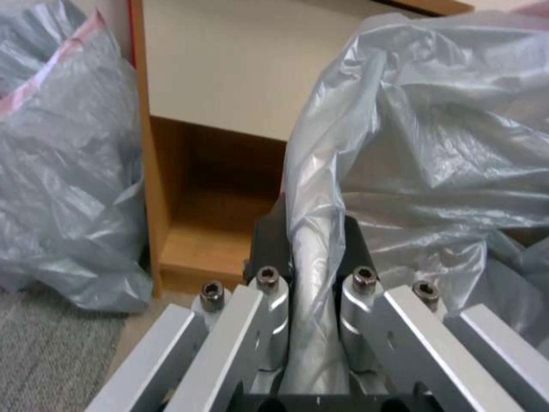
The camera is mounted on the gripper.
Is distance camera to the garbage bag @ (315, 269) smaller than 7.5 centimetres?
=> No
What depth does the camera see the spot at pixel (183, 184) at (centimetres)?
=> 59.8 centimetres
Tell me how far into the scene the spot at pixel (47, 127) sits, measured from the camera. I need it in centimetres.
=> 41.3 centimetres
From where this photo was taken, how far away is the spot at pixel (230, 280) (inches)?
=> 19.6 inches
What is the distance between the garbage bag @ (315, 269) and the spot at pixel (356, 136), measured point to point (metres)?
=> 0.050 metres
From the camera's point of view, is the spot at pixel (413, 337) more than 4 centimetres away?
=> Yes
